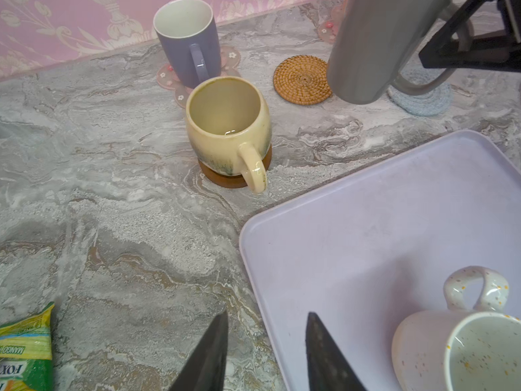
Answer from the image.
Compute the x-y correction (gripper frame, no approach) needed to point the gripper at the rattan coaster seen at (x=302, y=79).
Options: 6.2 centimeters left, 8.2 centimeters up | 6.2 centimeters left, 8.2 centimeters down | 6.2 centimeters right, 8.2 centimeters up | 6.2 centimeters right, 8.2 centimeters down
6.2 centimeters right, 8.2 centimeters up
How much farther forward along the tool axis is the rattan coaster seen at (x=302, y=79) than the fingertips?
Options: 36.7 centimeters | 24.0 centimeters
36.7 centimeters
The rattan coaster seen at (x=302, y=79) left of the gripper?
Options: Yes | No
No
